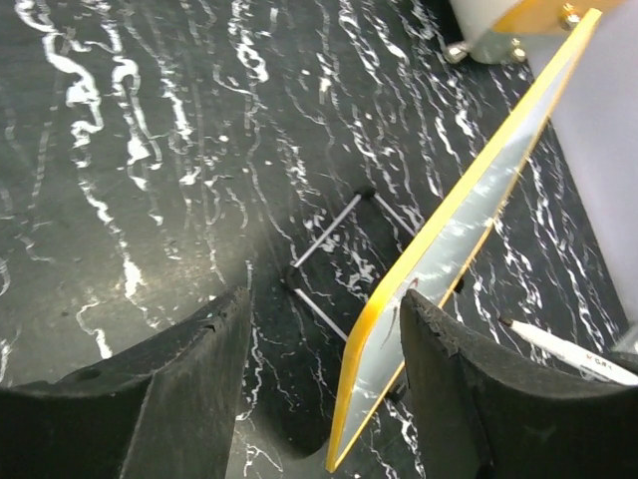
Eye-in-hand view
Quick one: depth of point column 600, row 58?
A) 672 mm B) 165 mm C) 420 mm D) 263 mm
A)

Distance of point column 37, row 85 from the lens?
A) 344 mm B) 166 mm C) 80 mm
A)

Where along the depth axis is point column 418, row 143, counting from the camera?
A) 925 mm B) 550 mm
B)

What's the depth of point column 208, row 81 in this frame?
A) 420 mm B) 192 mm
A)

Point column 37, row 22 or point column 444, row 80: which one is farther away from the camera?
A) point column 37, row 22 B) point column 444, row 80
B)

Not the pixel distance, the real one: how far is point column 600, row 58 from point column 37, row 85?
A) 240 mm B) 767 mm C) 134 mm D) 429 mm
B)

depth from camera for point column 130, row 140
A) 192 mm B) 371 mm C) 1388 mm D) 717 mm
B)

